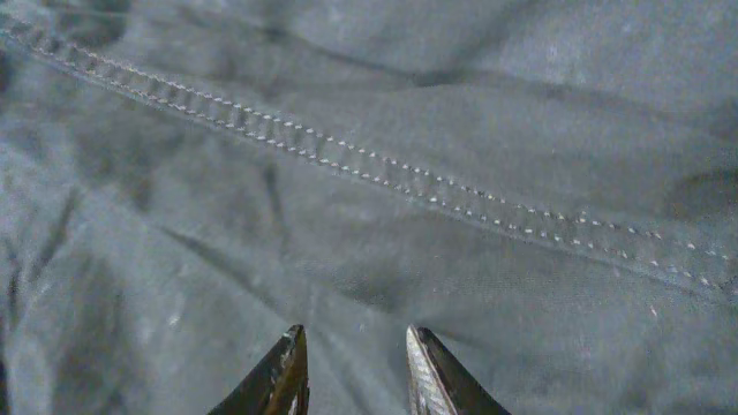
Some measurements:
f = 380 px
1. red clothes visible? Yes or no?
no
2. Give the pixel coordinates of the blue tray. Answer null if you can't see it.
null
3. Point to the clothes, then give the depth in millimeters. Answer null if you can't see it.
(173, 254), 158 millimeters
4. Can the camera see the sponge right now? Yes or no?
no
